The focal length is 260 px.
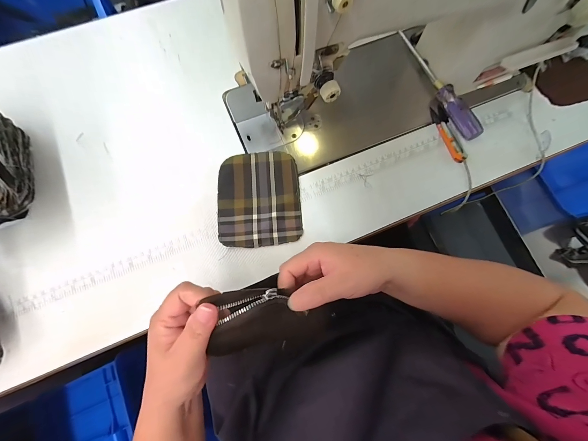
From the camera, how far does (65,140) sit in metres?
0.391

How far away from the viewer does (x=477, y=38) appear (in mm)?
329

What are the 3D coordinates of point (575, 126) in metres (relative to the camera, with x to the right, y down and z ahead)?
(0.544, -0.181, 0.502)

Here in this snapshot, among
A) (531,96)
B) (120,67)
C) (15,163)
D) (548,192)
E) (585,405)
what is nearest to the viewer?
(585,405)

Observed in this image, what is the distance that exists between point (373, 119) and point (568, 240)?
1.699 feet

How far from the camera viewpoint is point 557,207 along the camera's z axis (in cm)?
61.9

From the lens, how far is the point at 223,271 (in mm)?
343

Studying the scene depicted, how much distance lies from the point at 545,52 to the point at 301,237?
412 mm

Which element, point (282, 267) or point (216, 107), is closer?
point (282, 267)

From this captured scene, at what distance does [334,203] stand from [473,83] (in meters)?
0.286

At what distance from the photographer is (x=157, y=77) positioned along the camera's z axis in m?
0.451

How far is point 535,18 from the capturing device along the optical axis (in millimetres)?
314

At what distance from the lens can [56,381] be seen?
526 mm

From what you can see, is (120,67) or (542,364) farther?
(120,67)

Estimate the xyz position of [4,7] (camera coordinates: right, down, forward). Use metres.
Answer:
(-0.812, -0.599, 0.726)

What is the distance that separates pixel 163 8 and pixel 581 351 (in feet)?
2.326

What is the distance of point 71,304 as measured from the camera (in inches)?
13.10

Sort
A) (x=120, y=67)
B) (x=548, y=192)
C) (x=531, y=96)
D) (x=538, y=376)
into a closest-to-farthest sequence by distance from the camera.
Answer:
(x=538, y=376) < (x=531, y=96) < (x=120, y=67) < (x=548, y=192)

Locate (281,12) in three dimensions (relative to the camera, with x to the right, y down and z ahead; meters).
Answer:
(-0.010, -0.167, 0.208)

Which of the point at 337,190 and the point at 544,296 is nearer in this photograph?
the point at 544,296

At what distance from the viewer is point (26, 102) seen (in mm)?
402

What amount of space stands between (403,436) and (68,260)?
42.7 centimetres

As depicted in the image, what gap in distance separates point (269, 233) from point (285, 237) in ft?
0.075
